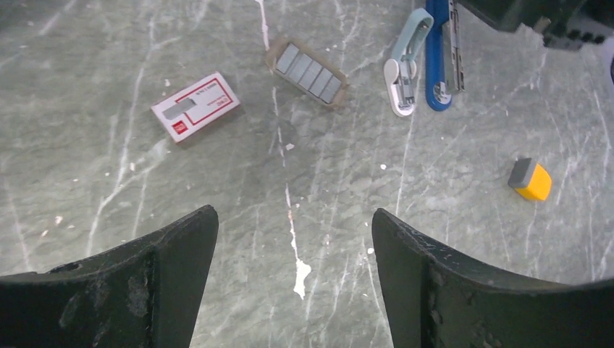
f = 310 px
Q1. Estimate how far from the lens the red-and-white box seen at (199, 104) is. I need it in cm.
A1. roughly 27.9 centimeters

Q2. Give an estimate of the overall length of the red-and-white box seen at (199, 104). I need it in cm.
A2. roughly 6.7 centimeters

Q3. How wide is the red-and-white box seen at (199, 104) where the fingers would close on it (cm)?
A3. roughly 3.7 centimeters

